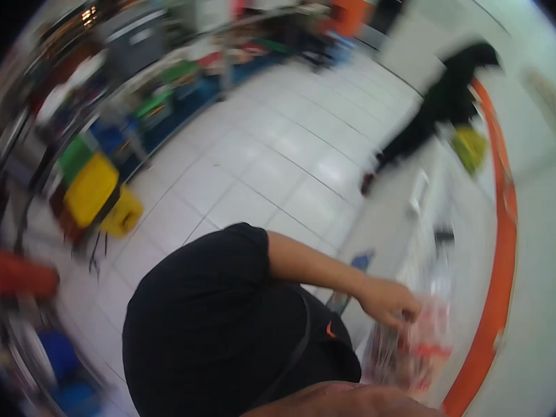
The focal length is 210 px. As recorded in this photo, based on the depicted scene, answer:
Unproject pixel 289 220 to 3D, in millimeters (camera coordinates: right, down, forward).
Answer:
(75, 80, 1462)

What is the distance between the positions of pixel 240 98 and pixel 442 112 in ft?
5.583

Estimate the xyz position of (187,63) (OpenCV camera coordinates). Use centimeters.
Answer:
(-77.8, -122.7, 137.9)

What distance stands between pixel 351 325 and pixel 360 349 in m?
0.117

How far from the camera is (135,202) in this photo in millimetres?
1311

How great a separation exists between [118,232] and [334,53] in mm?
2986

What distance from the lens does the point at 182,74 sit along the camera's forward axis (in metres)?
1.389

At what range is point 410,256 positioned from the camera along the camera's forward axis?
700 millimetres

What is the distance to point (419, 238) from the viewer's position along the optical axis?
2.380ft

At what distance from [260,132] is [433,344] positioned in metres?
1.793

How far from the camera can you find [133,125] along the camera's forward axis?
1.178 meters

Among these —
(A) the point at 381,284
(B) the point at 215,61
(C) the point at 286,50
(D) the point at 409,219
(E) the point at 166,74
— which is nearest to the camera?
(A) the point at 381,284

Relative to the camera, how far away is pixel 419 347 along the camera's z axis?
1.149ft

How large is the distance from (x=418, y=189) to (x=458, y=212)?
0.266 metres

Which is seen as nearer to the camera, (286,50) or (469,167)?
(469,167)

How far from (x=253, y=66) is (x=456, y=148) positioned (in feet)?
6.901

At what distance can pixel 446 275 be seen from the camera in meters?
0.653

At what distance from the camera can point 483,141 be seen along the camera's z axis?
31.27 inches

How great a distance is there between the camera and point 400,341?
41.5 centimetres

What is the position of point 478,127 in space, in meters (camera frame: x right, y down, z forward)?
(1.276, -0.551, 0.835)

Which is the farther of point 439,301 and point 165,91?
point 165,91

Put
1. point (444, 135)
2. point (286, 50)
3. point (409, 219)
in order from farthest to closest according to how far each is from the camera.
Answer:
point (286, 50) > point (444, 135) > point (409, 219)
